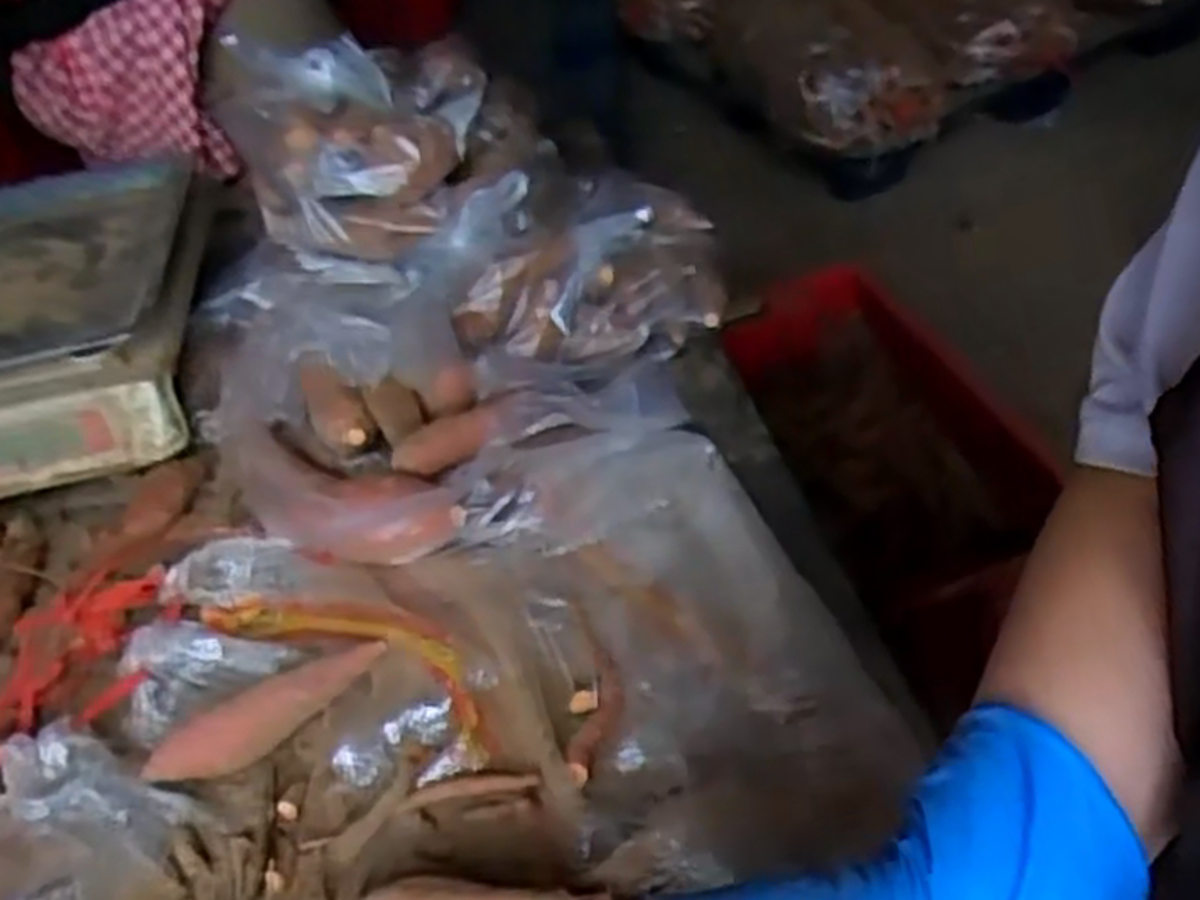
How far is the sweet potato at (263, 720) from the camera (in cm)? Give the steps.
Edge pixels: (143, 778), (384, 652)
Physical span: about 13.5 cm
Span in pixels = sqrt((384 - 143)^2 + (778 - 652)^2) = 272 px
Focal length: about 1130 px
Depth = focal length * physical span / span in pixels = 1130 * 13.5 / 272 = 56.1 cm
